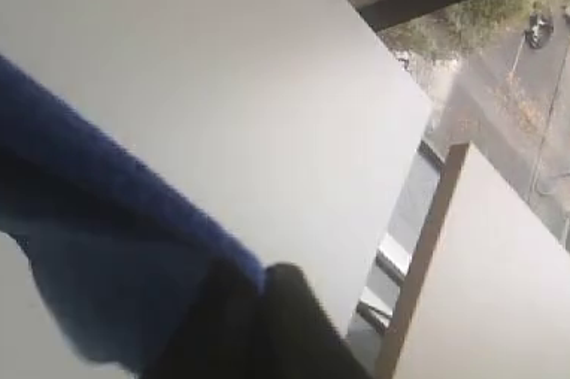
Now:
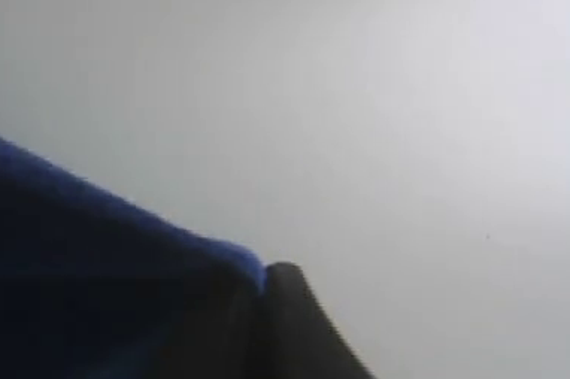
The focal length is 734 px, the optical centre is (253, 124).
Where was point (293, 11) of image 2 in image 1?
[147, 50]
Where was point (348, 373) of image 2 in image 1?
on the gripper
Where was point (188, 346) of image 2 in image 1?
on the gripper
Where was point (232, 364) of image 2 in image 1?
on the gripper
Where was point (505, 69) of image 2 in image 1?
[292, 119]
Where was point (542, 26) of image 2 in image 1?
[322, 97]
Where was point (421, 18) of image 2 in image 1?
[236, 74]
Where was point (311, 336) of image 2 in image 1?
on the gripper
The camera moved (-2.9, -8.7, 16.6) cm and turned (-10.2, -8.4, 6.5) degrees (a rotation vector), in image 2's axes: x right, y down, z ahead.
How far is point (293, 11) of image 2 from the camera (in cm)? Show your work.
Same point in image 1: (147, 50)
Lens distortion: small
Without the rotation = (147, 50) rotated by (10.2, 8.4, -6.5) degrees = (238, -77)
Shift in y = -77 - 11 = -88 px
Pixels from centre = -77 - 124 = -201 px
Depth = (focal length * move down - pixels from centre * move ahead) / shift = (734 * (-8.7) - (-201) * 16.6) / (-88) = (-6385.8 - (-3336.6)) / (-88) = -3049.2 / (-88) = 34.6 cm
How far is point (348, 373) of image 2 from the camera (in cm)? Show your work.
Same point in image 1: it moves with the camera, so can't triangulate
Estimated depth: about 8.4 cm
